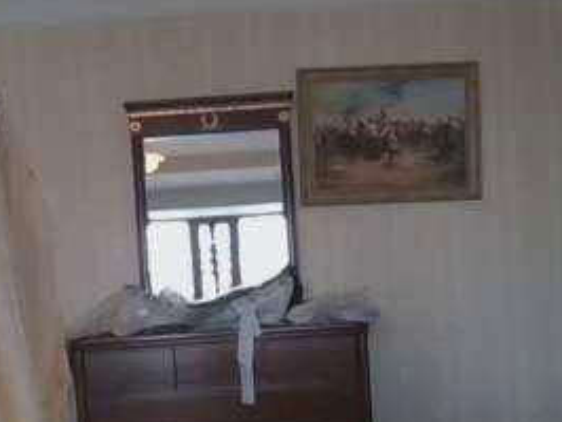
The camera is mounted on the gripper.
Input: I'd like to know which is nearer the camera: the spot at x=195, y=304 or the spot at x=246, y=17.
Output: The spot at x=195, y=304 is nearer.
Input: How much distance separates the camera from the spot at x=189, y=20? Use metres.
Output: Maybe 3.89 m.
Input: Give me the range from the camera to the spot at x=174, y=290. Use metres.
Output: It's about 3.69 m away.
